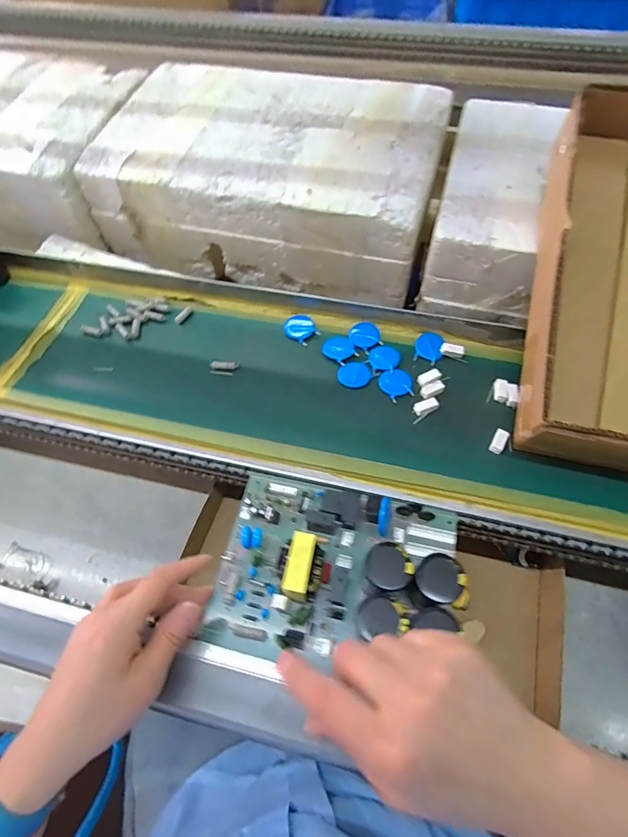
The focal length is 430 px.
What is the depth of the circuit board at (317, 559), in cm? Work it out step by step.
Edges: (214, 577), (467, 578)
Real size ~ 19.6 cm
Size in the image = sqrt((467 - 214)**2 + (578 - 577)**2) = 253 px
Distance from the camera = focal length * real size / size in the image = 430 * 19.6 / 253 = 33.3 cm
